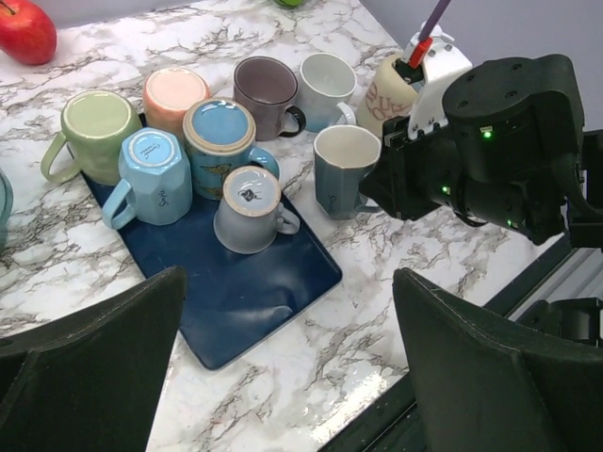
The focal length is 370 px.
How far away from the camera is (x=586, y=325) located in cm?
40.3

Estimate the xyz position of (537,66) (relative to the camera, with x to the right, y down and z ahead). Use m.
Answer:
(0.138, -0.097, 0.215)

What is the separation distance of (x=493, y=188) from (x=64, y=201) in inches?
19.03

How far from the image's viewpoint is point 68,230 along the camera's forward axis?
1.476 ft

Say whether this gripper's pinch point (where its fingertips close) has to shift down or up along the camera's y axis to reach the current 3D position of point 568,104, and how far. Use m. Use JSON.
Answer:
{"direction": "up", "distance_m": 0.088}

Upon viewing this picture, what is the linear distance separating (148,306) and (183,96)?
1.340 ft

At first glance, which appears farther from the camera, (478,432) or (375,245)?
(375,245)

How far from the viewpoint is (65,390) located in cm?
7.6

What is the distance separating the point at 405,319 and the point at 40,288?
442mm

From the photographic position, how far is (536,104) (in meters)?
0.209

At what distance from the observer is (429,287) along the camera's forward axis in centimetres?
11.5

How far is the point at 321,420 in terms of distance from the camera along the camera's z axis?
1.414 ft

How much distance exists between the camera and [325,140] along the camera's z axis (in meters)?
0.455

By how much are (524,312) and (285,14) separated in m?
0.675

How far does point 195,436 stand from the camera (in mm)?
395

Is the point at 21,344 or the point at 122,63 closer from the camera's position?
the point at 21,344

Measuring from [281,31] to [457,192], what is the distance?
54.2 centimetres

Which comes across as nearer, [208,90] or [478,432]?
[478,432]

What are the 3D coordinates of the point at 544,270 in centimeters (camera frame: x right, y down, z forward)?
(39.7, 6.7, 60.4)

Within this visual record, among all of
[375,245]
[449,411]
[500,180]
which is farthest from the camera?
[375,245]

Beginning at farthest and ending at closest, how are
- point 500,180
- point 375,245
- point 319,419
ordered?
1. point 375,245
2. point 319,419
3. point 500,180

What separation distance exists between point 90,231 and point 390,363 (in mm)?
416

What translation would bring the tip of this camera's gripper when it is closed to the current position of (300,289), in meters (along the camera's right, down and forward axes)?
(0.001, 0.059, 0.337)

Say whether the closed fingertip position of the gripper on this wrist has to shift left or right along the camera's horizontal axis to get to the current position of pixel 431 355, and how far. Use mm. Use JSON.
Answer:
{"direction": "right", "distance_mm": 43}

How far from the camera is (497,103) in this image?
216 millimetres

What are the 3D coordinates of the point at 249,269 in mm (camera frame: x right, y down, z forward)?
(-71, 51, 482)

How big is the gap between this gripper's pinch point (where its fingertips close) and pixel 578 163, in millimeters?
206
